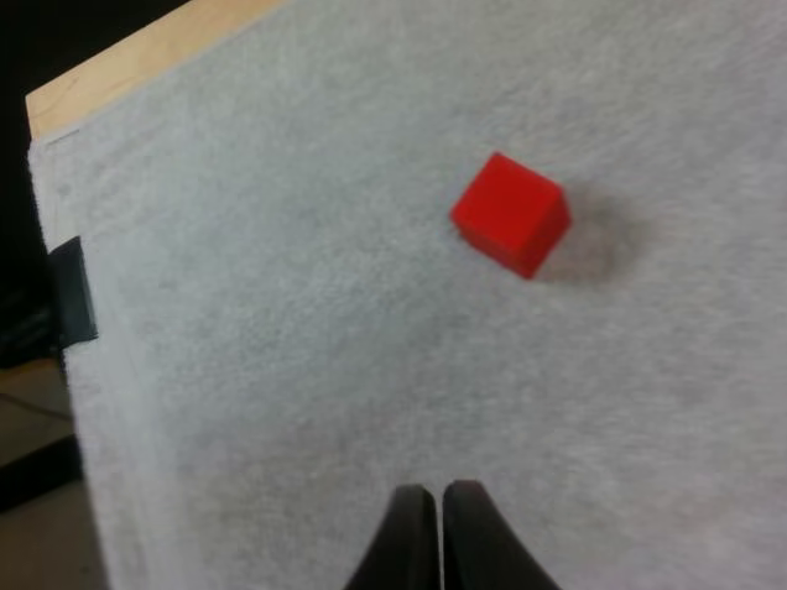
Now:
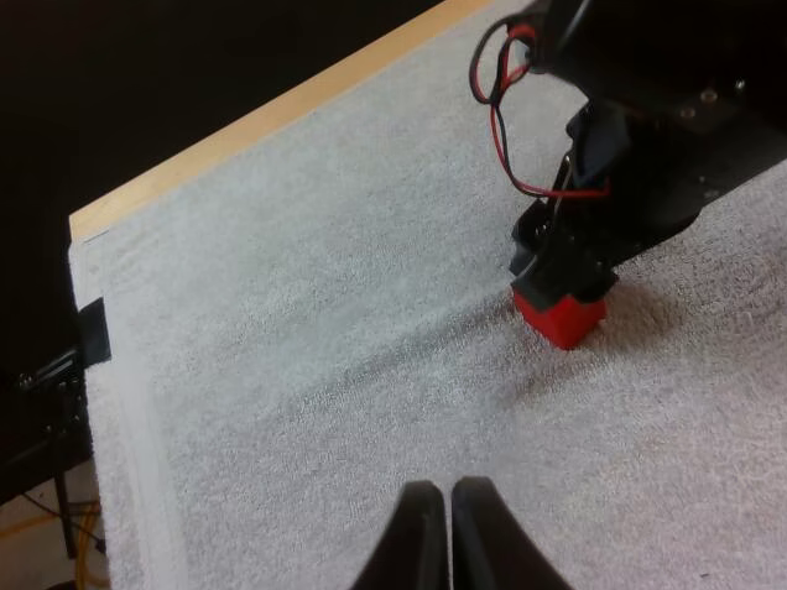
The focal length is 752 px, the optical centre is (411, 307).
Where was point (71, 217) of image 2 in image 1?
[28, 98]
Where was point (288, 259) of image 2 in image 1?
[340, 213]
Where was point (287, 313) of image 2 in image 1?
[342, 305]
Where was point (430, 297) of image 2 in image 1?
[560, 311]
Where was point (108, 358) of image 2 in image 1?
[94, 336]
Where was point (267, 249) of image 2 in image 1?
[308, 192]
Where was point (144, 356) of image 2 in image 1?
[143, 343]
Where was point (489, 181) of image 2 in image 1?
[657, 114]
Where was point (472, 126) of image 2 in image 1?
[627, 8]
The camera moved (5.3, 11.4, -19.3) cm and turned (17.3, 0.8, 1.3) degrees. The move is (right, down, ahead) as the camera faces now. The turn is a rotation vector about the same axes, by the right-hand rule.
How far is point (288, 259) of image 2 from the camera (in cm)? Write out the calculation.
Same point in image 1: (340, 213)
Lens distortion: small
Without the rotation = (340, 213) rotated by (-17.3, -0.8, -1.3) degrees = (329, 444)
Shift in y = 444 - 259 = 185 px
Pixels from centre = 444 - 307 = 137 px
Depth = (focal length * move down - pixels from centre * move ahead) / shift = (752 * 11.4 - 137 * (-19.3)) / 185 = (8572.8 - (-2644.1)) / 185 = 11216.9 / 185 = 60.6 cm
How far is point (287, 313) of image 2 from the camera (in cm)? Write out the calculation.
Same point in image 1: (342, 305)
Lens distortion: small
Without the rotation = (342, 305) rotated by (-17.3, -0.8, -1.3) degrees = (330, 541)
Shift in y = 541 - 313 = 228 px
Pixels from centre = 541 - 307 = 234 px
Depth = (focal length * move down - pixels from centre * move ahead) / shift = (752 * 11.4 - 234 * (-19.3)) / 228 = (8572.8 - (-4516.2)) / 228 = 13089 / 228 = 57.4 cm
